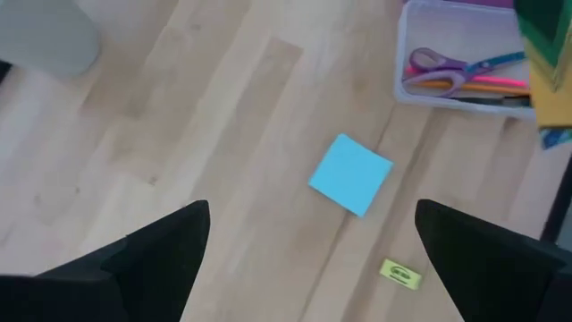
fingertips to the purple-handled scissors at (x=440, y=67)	347 millimeters.
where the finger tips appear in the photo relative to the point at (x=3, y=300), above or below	Above.
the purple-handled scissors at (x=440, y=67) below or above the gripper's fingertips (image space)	Above.
